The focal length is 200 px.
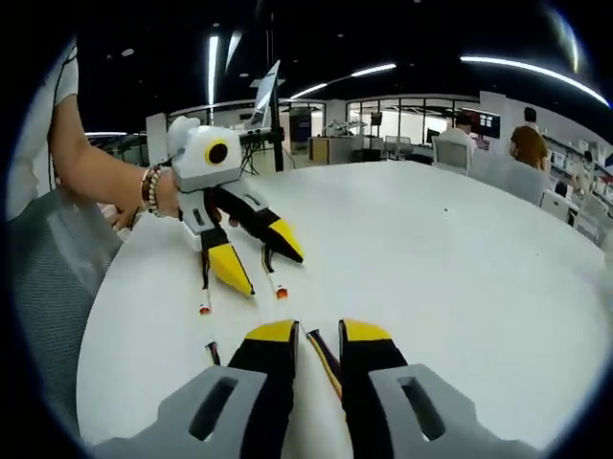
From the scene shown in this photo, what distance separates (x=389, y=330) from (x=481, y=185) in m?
0.838

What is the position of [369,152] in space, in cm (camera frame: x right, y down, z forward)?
(134.1, -194.9, 451.9)

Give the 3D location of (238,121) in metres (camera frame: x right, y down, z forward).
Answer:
(-2.305, -3.420, 5.263)

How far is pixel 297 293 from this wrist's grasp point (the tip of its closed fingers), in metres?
0.052

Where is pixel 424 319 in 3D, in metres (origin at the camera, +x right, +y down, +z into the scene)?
(0.090, 0.071, 0.136)

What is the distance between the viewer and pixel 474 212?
33.6 centimetres

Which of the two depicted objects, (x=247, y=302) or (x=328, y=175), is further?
(x=328, y=175)

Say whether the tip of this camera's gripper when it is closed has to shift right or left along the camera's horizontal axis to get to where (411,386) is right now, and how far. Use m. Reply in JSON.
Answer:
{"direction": "right", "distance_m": 0.022}

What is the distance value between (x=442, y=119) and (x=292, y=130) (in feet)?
14.115

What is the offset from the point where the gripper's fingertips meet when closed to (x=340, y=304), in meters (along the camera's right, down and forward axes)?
(0.011, 0.004, 0.032)

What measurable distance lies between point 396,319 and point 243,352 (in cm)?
11.7

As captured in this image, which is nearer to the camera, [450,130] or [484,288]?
[484,288]

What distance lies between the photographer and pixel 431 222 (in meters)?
0.294

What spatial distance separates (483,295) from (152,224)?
54.0 cm

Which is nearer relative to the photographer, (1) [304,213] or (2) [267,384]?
(2) [267,384]

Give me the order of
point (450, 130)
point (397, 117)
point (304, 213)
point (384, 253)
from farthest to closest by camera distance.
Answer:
point (397, 117) > point (450, 130) > point (304, 213) > point (384, 253)

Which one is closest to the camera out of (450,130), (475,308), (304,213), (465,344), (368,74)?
(465,344)

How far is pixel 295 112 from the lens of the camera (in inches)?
202.57

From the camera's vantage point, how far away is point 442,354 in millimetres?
104

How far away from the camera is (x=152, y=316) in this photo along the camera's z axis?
13.3 cm

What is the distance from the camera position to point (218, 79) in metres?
3.533

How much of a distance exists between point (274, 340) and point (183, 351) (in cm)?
9.1

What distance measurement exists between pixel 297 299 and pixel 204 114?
6958mm

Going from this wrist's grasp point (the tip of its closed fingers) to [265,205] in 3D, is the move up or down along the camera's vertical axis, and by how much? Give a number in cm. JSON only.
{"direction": "up", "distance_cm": 8.6}

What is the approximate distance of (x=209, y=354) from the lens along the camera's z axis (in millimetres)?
113

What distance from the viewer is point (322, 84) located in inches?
184.41

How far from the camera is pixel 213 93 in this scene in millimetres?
4199
